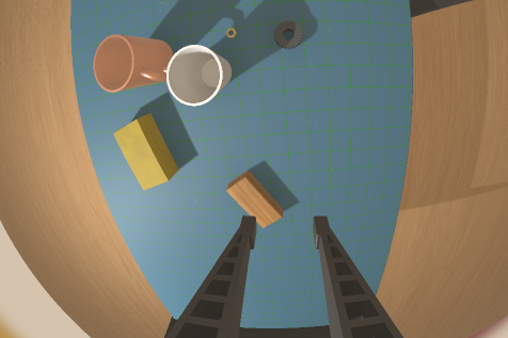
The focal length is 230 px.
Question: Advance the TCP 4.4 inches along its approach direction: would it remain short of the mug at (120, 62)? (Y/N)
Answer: Y

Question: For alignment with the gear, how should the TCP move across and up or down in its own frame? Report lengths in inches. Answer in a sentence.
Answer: Relative to where the gripper currently aims, the gear lies 0.2 inches right and 5.0 inches up.

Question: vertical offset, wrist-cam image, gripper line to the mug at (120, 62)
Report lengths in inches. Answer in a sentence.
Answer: In the wrist camera image, the vertical offset of the mug at (120, 62) from the gripper's pointing line is 4.0 inches up.

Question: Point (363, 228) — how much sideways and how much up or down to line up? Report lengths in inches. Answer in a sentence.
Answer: For the TCP to aim directly at point (363, 228), the required in-plane correction is 5.9 inches right and 8.3 inches down.

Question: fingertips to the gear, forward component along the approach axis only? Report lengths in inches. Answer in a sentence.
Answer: Depth-wise, along the approach, the gear lies in front of the fingers by 8.8 inches.

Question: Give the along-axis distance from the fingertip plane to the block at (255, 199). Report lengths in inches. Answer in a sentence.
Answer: For the fingertips to be even with the block at (255, 199), the arm must advance 8.6 inches.

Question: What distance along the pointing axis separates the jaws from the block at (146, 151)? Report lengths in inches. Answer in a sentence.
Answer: Moving straight along its axis, the tool tip reaches the level of the block at (146, 151) after 7.9 inches.

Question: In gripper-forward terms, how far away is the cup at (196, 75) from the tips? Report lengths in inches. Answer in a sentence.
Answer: To be level with the cup at (196, 75), the gripper must still advance 8.8 inches.

